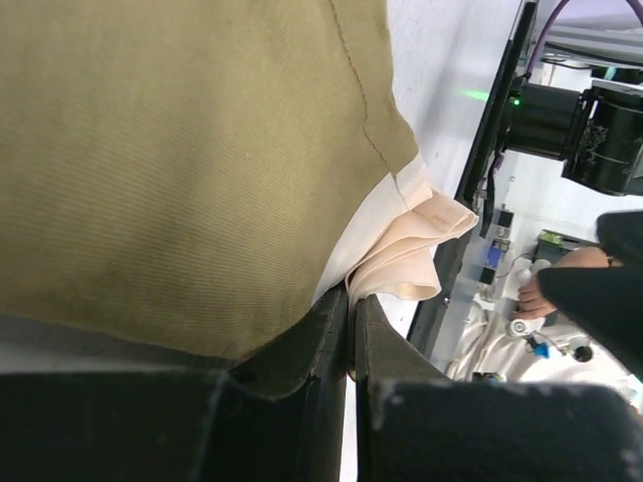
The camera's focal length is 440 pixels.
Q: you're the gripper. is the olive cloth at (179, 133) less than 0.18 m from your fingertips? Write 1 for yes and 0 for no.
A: 1
